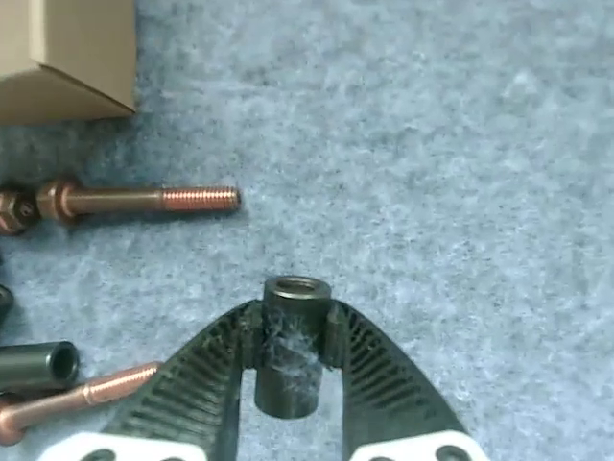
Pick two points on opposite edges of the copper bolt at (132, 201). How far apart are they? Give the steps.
Actual size ≈ 7.5 cm
Opposite edges: (36, 201), (240, 201)
Size in the image = 240 − 36 = 204 px
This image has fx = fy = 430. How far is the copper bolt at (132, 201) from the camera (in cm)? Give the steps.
Distance = focal length × actual size ÷ size in the image = 430 × 7.5 ÷ 204 = 15.8 cm
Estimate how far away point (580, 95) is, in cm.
15.2
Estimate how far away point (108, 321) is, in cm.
17.4
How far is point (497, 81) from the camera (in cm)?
15.5
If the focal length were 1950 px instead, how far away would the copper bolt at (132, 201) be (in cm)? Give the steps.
Distance = focal length × actual size ÷ size in the image = 1950 × 7.5 ÷ 204 = 71.7 cm
